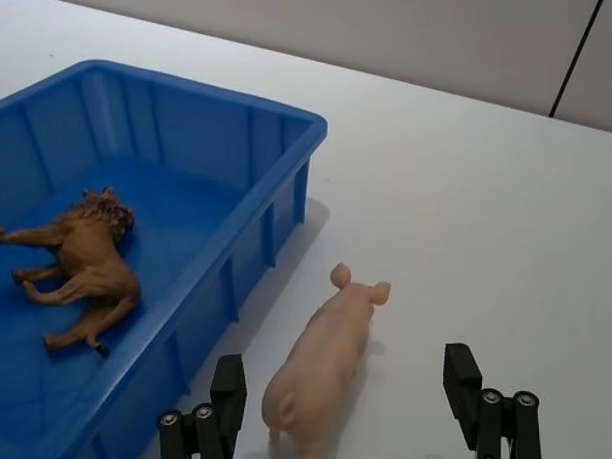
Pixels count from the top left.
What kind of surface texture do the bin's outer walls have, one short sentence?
The outer walls have raised vertical ribs.
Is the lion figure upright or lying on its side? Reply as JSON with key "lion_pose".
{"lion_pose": "lying on its side"}
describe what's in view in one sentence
A toy pig stands on a white surface between two black gripper fingers, next to a blue plastic bin with a toy lion inside.
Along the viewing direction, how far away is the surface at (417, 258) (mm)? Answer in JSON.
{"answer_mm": 314}
